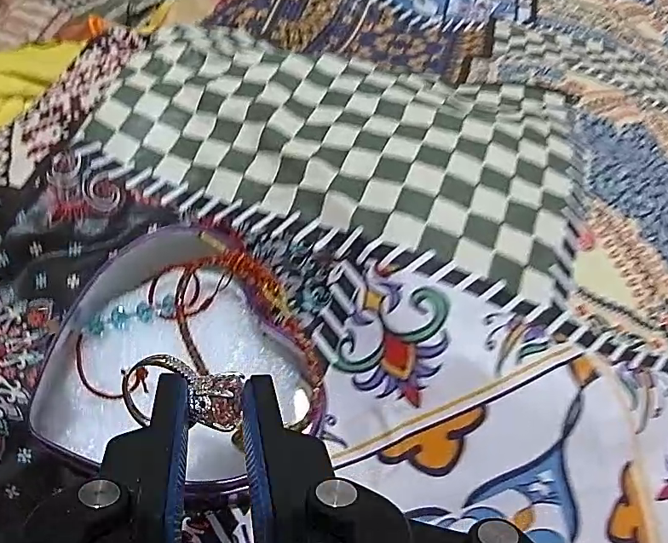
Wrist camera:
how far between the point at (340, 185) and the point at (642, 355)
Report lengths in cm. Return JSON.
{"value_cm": 14.6}
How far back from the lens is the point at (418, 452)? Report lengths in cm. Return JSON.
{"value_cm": 18.1}
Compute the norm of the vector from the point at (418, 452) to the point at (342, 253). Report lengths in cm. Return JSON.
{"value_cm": 8.2}
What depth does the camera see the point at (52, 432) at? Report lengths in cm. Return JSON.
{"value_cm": 15.0}
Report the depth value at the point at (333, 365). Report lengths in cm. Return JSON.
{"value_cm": 20.0}
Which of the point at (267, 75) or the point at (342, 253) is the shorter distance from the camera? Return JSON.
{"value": "point at (342, 253)"}
